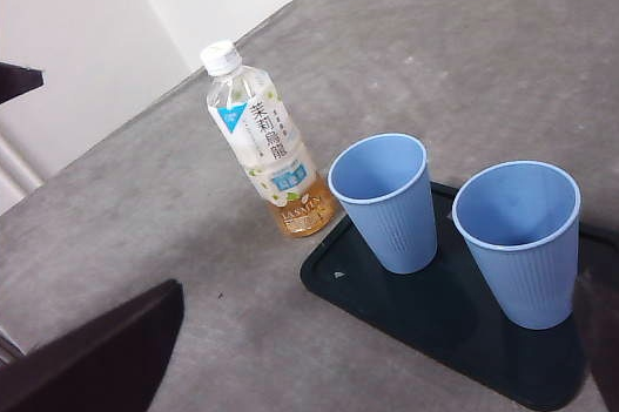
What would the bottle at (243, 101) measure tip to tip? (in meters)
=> approximately 0.211 meters
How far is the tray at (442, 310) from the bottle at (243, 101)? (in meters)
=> approximately 0.242 meters
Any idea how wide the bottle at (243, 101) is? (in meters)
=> approximately 0.060 meters
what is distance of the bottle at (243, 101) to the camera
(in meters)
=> approximately 0.453 meters
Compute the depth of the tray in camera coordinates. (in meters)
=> approximately 0.433 meters
